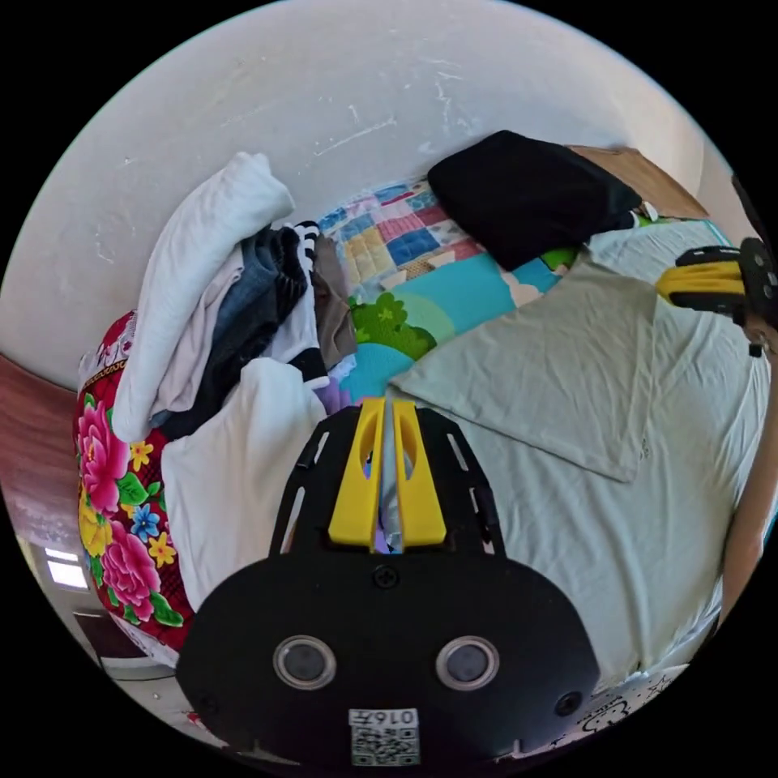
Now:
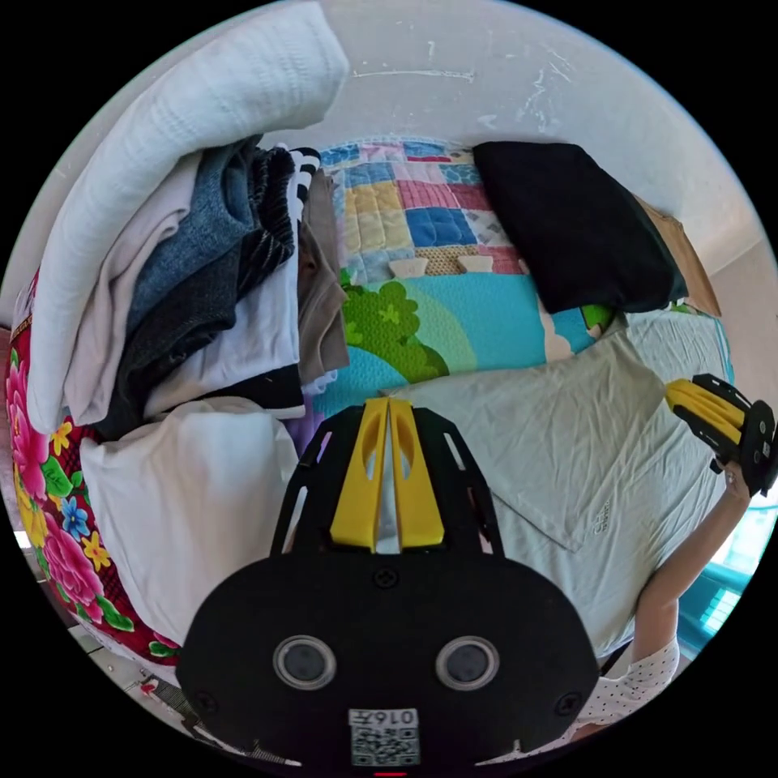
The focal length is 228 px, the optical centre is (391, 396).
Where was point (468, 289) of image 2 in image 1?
[439, 279]
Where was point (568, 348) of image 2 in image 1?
[535, 290]
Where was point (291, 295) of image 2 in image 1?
[309, 309]
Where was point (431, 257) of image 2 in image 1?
[409, 268]
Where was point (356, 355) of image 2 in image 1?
[367, 348]
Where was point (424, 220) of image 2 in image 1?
[400, 245]
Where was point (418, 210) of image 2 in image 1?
[394, 240]
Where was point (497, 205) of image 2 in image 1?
[451, 211]
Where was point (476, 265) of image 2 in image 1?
[442, 260]
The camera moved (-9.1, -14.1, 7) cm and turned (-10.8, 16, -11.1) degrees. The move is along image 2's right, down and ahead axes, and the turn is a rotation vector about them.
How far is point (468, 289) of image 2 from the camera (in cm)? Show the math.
In image 1: (439, 279)
Lens distortion: too large to triangulate
Depth by eye ≈ 34.1 cm
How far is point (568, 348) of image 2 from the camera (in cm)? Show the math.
In image 1: (535, 290)
Lens distortion: too large to triangulate
Depth by eye ≈ 31.6 cm
